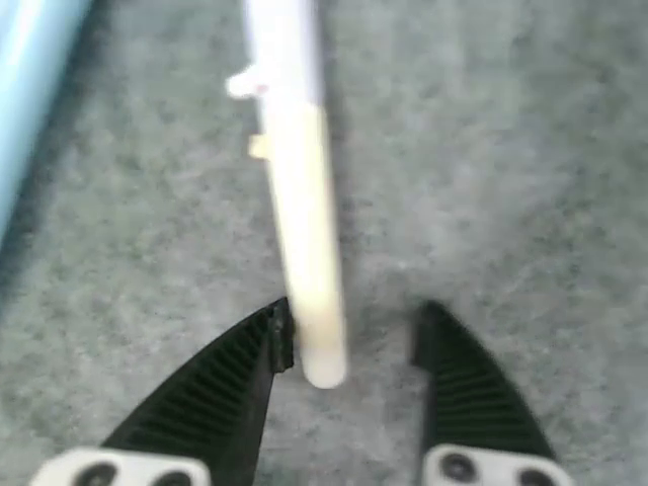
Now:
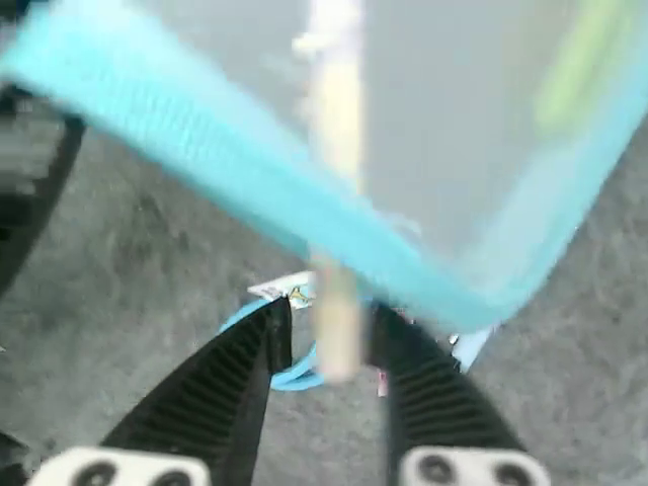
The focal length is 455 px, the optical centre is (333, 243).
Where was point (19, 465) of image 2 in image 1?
out of view
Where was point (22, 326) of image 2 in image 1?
out of view
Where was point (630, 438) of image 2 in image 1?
[370, 425]
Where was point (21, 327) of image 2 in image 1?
out of view
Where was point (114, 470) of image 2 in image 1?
on the gripper
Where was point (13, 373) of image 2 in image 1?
out of view
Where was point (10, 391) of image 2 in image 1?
out of view
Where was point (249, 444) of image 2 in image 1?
on the gripper
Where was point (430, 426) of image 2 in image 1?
on the gripper
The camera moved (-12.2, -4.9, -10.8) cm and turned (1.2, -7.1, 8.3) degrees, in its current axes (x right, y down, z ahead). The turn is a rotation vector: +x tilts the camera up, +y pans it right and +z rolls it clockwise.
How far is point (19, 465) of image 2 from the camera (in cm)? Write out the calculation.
Same point in image 1: out of view, so can't triangulate
Depth by eye ~ 23.9 cm
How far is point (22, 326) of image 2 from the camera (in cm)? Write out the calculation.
Same point in image 1: out of view, so can't triangulate
Depth by eye ~ 21.1 cm
